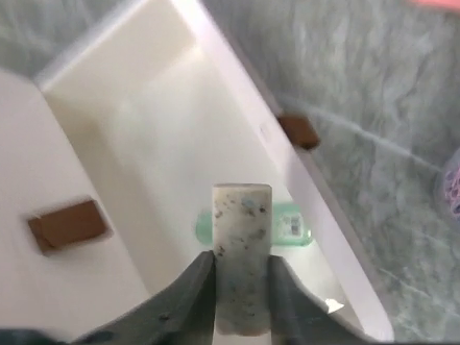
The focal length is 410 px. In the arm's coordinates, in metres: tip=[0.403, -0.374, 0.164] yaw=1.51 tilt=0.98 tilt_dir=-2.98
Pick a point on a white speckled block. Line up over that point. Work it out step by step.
White speckled block: pixel (241, 249)
Going straight down, the gripper lands at: (244, 263)
Offset right in the picture ≈ 0.004 m
Offset up in the picture ≈ 0.005 m
Picture right, in the arm's axes = (cos(yaw), sin(yaw)) = (cos(1.51), sin(1.51)) = (0.061, 0.998)
Picture up, in the arm's axes = (-sin(yaw), cos(yaw)) = (-0.998, 0.061)
Move = offset right × picture right + offset up × picture up = 0.004 × (0.061, 0.998) + 0.005 × (-0.998, 0.061) = (-0.005, 0.004) m
Target = tip + move = (0.403, -0.374) + (-0.005, 0.004) = (0.398, -0.370) m
Length of the move = √((-0.005)² + 0.004²) = 0.006 m
Lined up before moving (within 0.02 m)? 0.006 < 0.02, so yes
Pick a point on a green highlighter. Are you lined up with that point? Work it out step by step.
Green highlighter: pixel (290, 223)
Going straight down, the gripper lands at: (244, 263)
Offset right in the picture ≈ -0.020 m, after correcting for the viewing angle (in raw pixels, the point is right of the landing spot)
Offset up in the picture ≈ 0.021 m
Picture right, in the arm's axes = (cos(yaw), sin(yaw)) = (cos(1.51), sin(1.51)) = (0.061, 0.998)
Picture up, in the arm's axes = (-sin(yaw), cos(yaw)) = (-0.998, 0.061)
Move = offset right × picture right + offset up × picture up = -0.020 × (0.061, 0.998) + 0.021 × (-0.998, 0.061) = (-0.022, -0.019) m
Target = tip + move = (0.403, -0.374) + (-0.022, -0.019) = (0.381, -0.393) m
Length of the move = √((-0.022)² + (-0.019)²) = 0.029 m
Lined up (within 0.02 m)? 0.029 ≥ 0.02, so no
